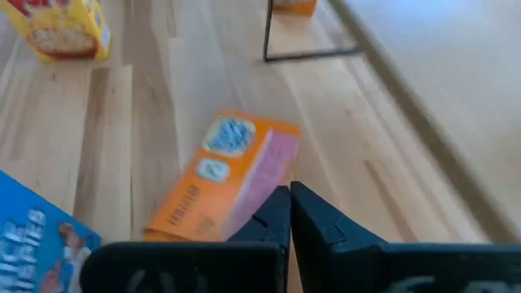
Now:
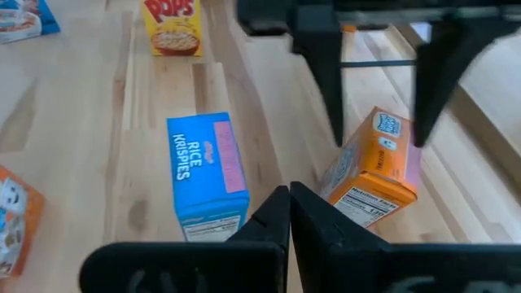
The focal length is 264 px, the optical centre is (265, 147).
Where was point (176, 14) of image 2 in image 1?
[46, 3]
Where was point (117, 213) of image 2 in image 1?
out of view
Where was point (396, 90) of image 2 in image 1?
[358, 85]
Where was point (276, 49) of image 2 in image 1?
[207, 44]
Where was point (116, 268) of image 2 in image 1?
on the gripper
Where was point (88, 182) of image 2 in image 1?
out of view
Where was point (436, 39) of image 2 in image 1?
moved
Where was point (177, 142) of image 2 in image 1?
out of view
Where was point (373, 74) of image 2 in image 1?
[330, 68]
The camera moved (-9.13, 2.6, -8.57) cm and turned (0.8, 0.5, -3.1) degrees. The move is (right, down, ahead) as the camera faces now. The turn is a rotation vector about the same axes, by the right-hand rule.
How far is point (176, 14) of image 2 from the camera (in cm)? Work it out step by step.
Same point in image 1: (46, 3)
Lens distortion: small
With the camera's turn undone = (46, 3) rotated by (-0.8, -0.5, 3.1) degrees = (52, -5)
Shift in x = 52 - 176 = -124 px
Pixels from centre = 52 - 265 = -213 px
Depth = (focal length * move right - pixels from centre * move ahead) / shift = (264 * (-9.13) - (-213) * (-8.57)) / (-124) = (-2410.32 - 1825.41) / (-124) = -4235.73 / (-124) = 34.2 cm
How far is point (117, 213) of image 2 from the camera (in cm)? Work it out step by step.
Same point in image 1: out of view, so can't triangulate
Estimated depth ~ 25.6 cm
